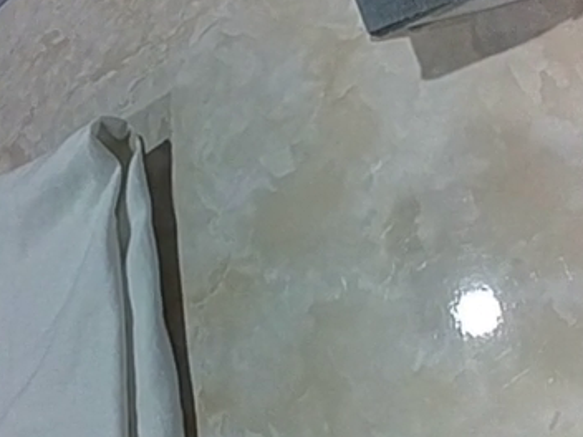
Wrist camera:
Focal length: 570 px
Less than 74mm between the lens and the point at [542, 315]? Answer yes or no.

No

Less than 130mm between the lens and the point at [19, 232]? Answer yes or no.

No

Less than 500mm between the lens and the point at [499, 242]? Answer yes or no.

Yes

Less than 100mm between the lens and the point at [346, 230]? Answer yes or no.

No

